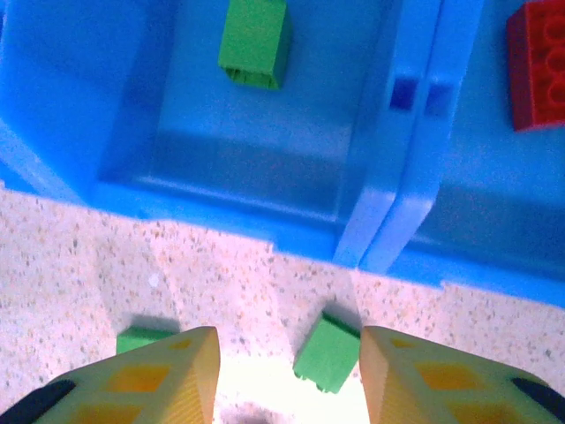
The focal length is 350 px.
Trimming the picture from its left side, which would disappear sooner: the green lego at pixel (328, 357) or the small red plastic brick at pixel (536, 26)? The green lego.
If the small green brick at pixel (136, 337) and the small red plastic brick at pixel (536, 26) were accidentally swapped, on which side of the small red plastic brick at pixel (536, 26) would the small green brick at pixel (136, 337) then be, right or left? Right.
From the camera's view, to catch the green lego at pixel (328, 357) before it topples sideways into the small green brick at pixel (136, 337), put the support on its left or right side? Left.
